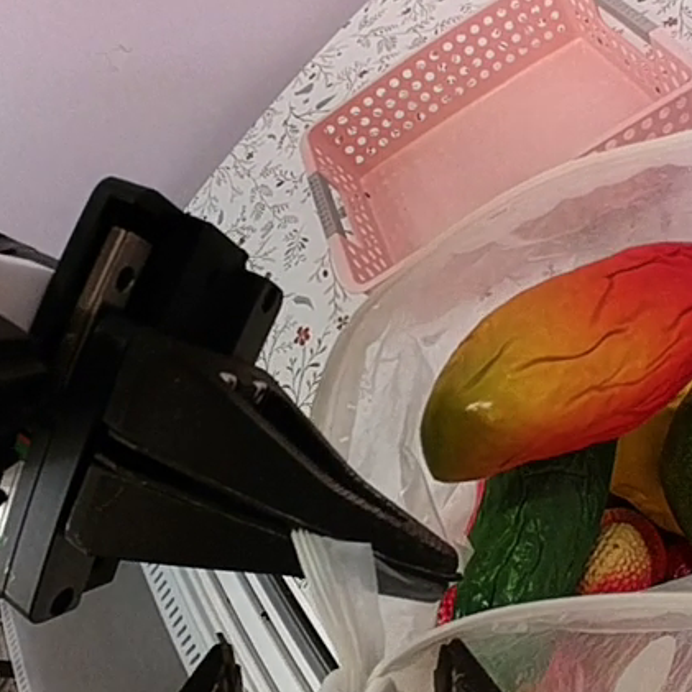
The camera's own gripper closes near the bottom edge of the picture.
Operator: The cucumber at pixel (535,530) sits on which side of the fingers, left or right?
Robot: Right
Operator: What forward advance puts the fingertips level with the cucumber at pixel (535,530)?
Robot: 2.1 inches
